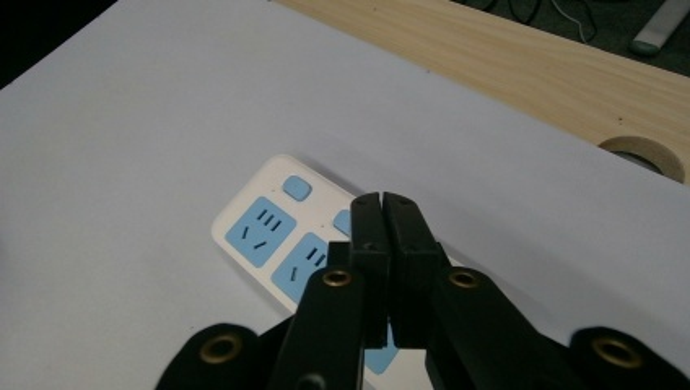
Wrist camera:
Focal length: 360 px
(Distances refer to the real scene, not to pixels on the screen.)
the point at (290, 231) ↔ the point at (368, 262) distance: 130 mm
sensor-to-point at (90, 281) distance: 255 mm
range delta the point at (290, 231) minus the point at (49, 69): -201 mm
